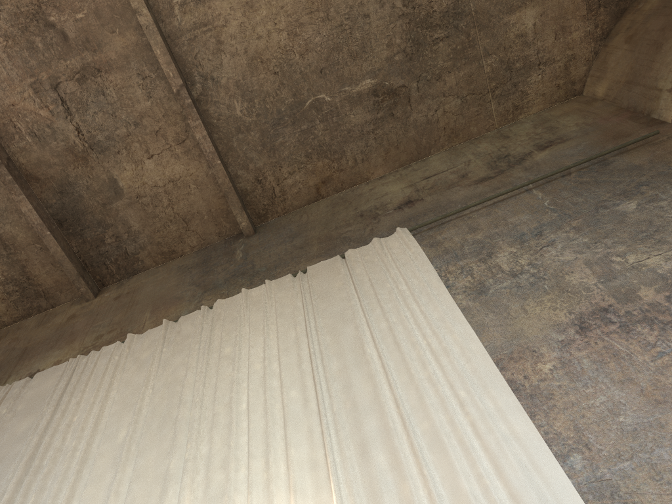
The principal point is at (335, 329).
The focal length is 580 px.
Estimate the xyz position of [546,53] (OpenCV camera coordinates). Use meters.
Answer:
(3.56, -4.68, 9.76)

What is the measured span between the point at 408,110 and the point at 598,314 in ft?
19.6

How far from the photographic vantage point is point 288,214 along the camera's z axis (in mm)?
10562

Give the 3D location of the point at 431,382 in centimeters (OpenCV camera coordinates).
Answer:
(85, 47, 515)

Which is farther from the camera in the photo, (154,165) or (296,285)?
(154,165)

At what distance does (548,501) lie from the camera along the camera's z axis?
3809 millimetres

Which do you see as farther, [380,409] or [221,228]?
[221,228]

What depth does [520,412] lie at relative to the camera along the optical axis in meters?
4.54

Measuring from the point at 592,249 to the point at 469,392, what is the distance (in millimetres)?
2568

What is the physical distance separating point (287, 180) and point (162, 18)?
3.13m

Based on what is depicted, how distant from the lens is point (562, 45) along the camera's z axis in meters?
9.73

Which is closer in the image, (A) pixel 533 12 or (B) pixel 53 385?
(B) pixel 53 385

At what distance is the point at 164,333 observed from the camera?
7.90 metres

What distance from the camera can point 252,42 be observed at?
913 cm

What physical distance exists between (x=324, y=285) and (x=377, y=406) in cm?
265

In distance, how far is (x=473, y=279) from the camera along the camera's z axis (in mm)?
6588

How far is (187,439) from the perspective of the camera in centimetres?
571

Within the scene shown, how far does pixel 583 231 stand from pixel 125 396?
5.70 meters

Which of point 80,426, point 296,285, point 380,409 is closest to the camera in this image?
point 380,409

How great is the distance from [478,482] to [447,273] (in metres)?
3.28

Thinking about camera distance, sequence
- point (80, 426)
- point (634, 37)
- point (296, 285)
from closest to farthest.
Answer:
point (80, 426)
point (296, 285)
point (634, 37)

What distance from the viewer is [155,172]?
9.95 metres

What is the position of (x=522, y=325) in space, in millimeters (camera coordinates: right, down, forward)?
(1814, -47, 5624)
